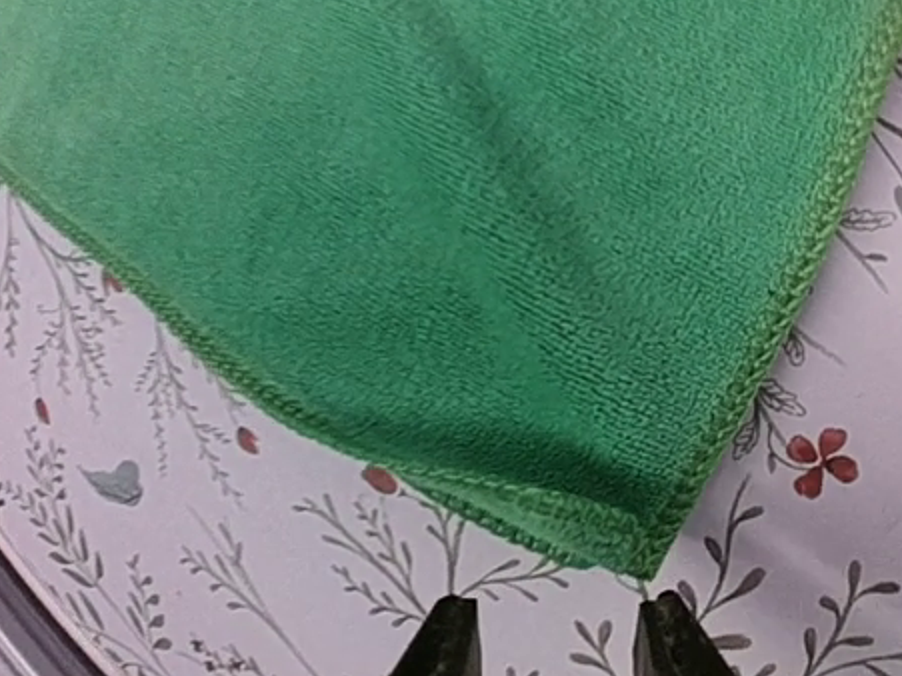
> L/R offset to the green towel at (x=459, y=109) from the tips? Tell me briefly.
My estimate is 19 mm left.
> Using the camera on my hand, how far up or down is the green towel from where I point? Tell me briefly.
Offset is 60 mm up.
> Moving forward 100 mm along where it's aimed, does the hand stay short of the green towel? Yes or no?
no
